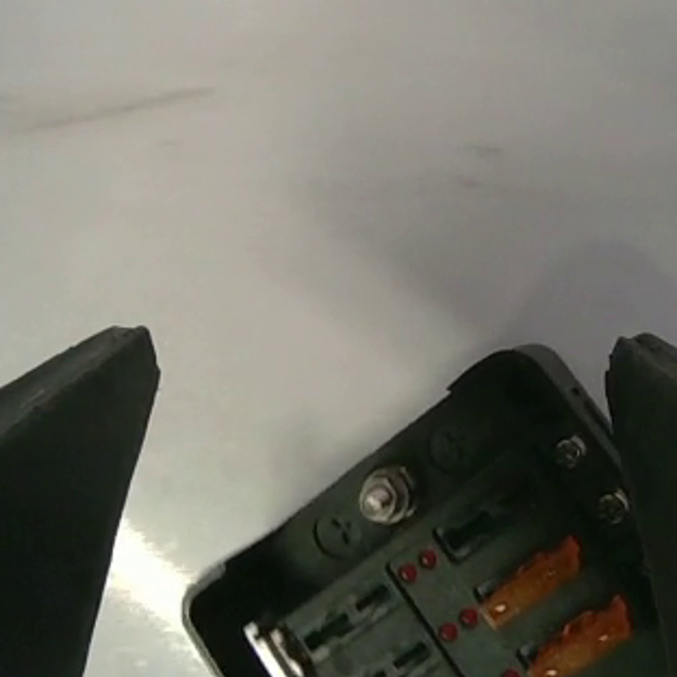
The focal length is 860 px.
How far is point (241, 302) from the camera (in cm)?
19.9
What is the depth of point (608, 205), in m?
0.175
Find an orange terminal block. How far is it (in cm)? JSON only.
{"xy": [591, 636], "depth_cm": 15.3}
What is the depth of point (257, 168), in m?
0.200
